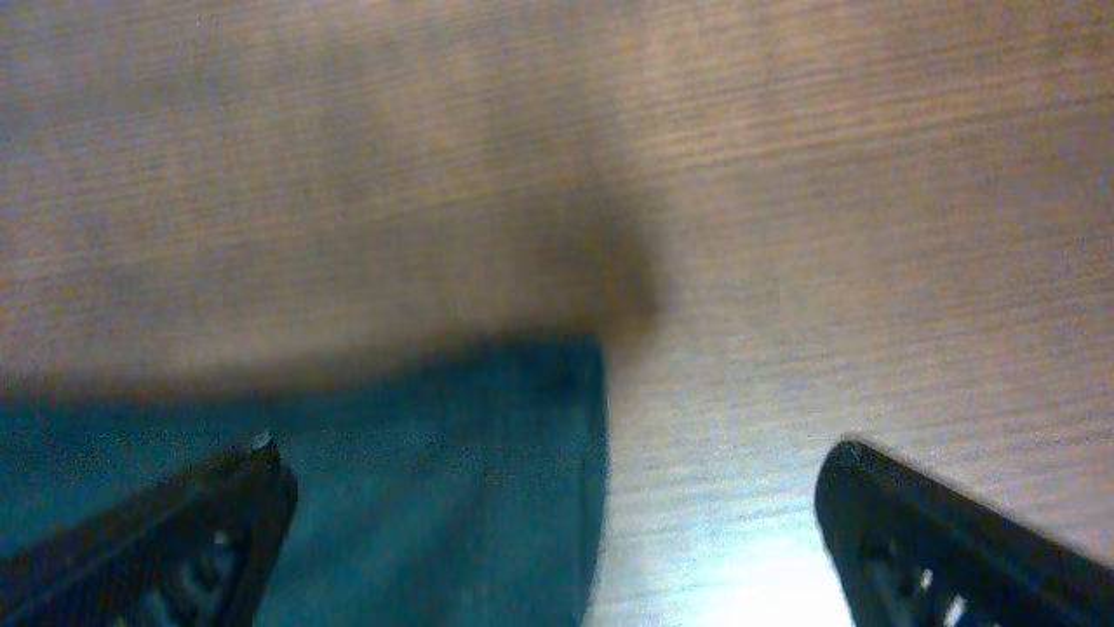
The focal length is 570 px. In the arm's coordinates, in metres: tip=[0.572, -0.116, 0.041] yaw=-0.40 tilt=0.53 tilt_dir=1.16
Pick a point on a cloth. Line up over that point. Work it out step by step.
Cloth: pixel (446, 460)
Where the gripper would land: (550, 472)
Error right in the image ≈ -0.026 m
Error up in the image ≈ 0.002 m
Image right, in the arm's axes = (cos(yaw), sin(yaw)) = (cos(-0.40), sin(-0.40)) = (0.921, -0.389)
Image up, in the arm's axes = (-sin(yaw), cos(yaw)) = (0.389, 0.921)
Move = error right * image right + error up * image up = -0.026 * (0.921, -0.389) + 0.002 * (0.389, 0.921) = (-0.023, 0.012) m
Goal = tip + move = (0.572, -0.116) + (-0.023, 0.012) = (0.549, -0.104) m
Length of the move = sqrt((-0.023)^2 + 0.012^2) = 0.026 m
Lined up before moving (within 0.02 m)? 0.026 >= 0.02, so no
